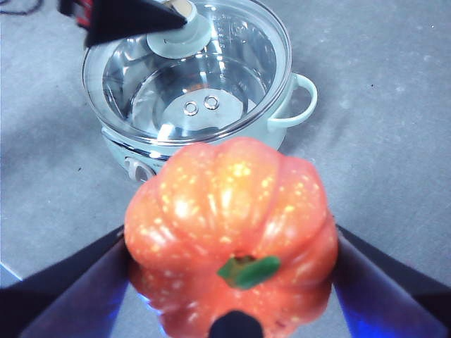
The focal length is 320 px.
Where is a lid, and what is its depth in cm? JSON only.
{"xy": [152, 98], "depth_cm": 47.7}
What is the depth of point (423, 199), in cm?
40.7
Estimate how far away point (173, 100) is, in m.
0.497
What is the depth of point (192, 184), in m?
0.093
